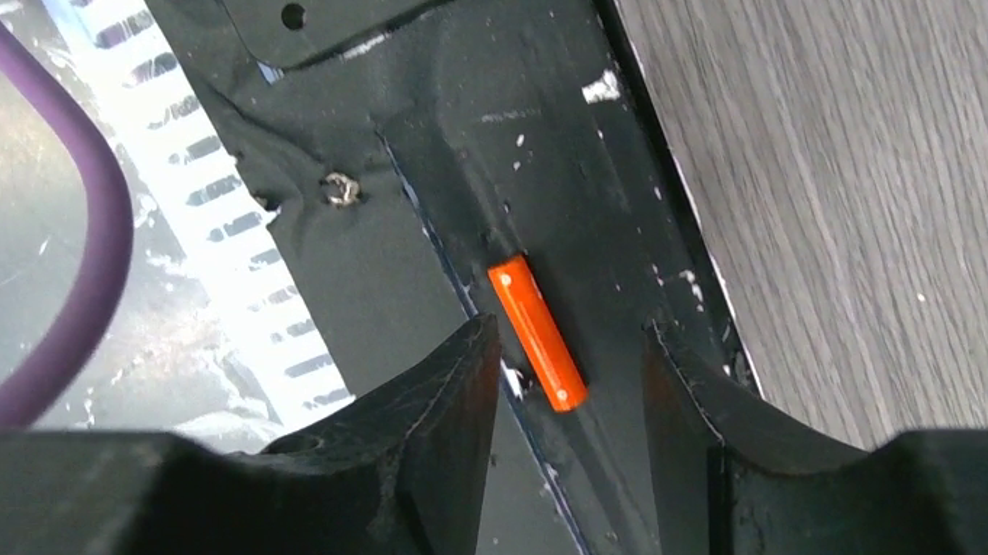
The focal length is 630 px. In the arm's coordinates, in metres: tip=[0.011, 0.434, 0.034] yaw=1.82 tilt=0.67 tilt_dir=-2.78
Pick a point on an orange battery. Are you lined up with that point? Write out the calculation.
Orange battery: at (511, 276)
Spot straight below the gripper: (576, 311)
Offset right in the image ≈ -0.016 m
Offset up in the image ≈ 0.010 m
Image right, in the arm's axes = (cos(yaw), sin(yaw)) = (cos(1.82), sin(1.82)) = (-0.247, 0.969)
Image up, in the arm's axes = (-sin(yaw), cos(yaw)) = (-0.969, -0.247)
Move = offset right × image right + offset up × image up = -0.016 × (-0.247, 0.969) + 0.010 × (-0.969, -0.247) = (-0.006, -0.018) m
New position = tip + move = (0.011, 0.434) + (-0.006, -0.018) = (0.005, 0.416) m
Distance to move = √((-0.006)² + (-0.018)²) = 0.019 m
Lined up (within 0.02 m)? 0.019 < 0.02, so yes
